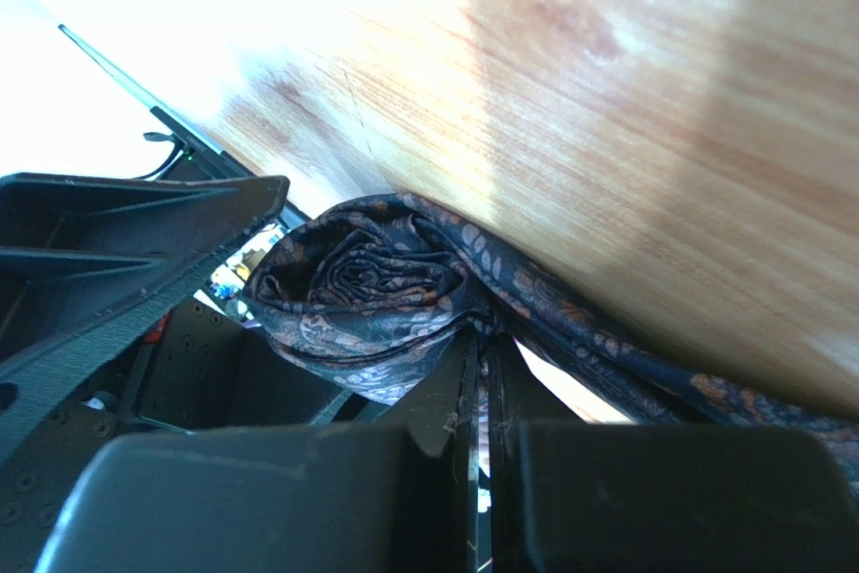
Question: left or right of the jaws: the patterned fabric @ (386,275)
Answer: Left

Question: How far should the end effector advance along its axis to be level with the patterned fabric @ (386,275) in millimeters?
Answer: 5 mm

